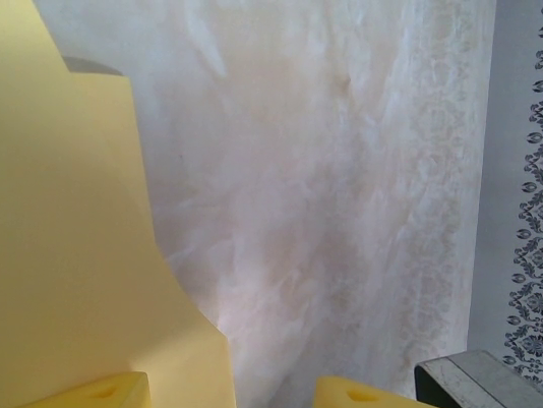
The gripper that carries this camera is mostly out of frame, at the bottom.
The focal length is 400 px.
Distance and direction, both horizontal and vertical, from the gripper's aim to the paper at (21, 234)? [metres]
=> 0.040 m left / 0.041 m up.
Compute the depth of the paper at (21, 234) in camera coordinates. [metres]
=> 0.076 m.
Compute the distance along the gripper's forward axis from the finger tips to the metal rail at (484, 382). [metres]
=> 0.018 m.
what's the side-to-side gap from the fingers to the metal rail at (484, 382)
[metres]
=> 0.074 m right.
